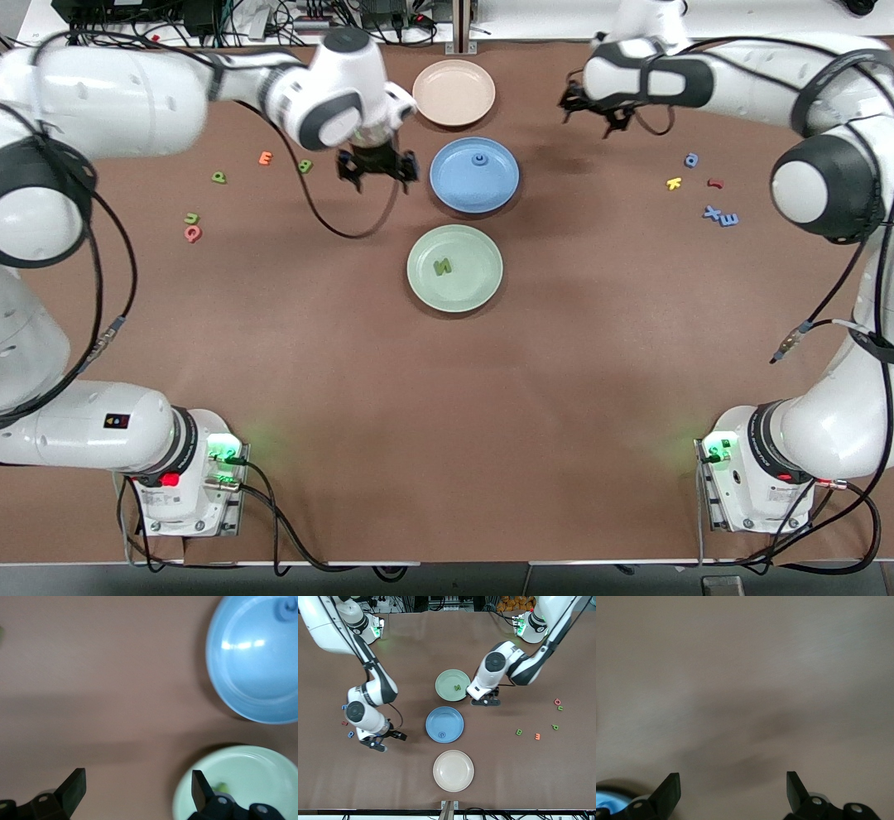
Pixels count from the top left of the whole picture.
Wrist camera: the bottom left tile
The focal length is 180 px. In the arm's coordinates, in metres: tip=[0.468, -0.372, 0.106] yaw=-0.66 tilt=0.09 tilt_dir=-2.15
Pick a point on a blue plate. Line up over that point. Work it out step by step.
Blue plate: pixel (260, 679)
Where the gripper would land: (143, 737)
Error right in the picture ≈ 0.167 m
Error up in the picture ≈ 0.084 m
Picture right, in the arm's axes = (cos(yaw), sin(yaw)) = (cos(-0.66), sin(-0.66)) = (0.790, -0.613)
Picture up, in the arm's axes = (-sin(yaw), cos(yaw)) = (0.613, 0.790)
Move = error right * picture right + error up * picture up = 0.167 * (0.790, -0.613) + 0.084 * (0.613, 0.790) = (0.183, -0.036) m
New position = tip + move = (0.468, -0.372) + (0.183, -0.036) = (0.651, -0.408) m
Distance to move = sqrt(0.183^2 + (-0.036)^2) = 0.187 m
Lined up before the move (within 0.02 m)? 0.187 >= 0.02, so no
